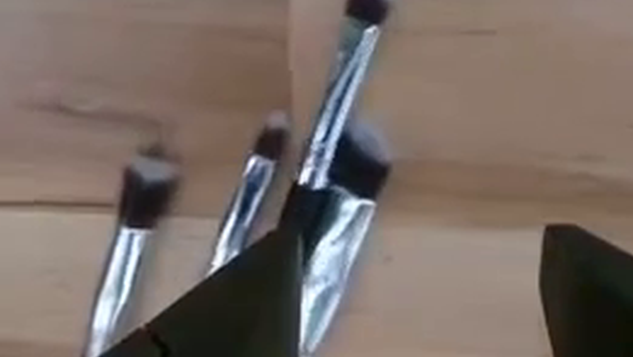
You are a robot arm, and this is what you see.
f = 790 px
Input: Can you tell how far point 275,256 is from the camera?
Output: approx. 0.094 metres
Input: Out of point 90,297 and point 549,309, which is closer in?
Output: point 549,309
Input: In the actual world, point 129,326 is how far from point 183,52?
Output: approx. 0.056 metres
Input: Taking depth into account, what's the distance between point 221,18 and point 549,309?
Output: approx. 0.077 metres
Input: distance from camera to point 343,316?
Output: approx. 0.154 metres
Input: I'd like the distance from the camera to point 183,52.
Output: approx. 0.144 metres
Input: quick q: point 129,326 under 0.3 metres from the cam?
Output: yes
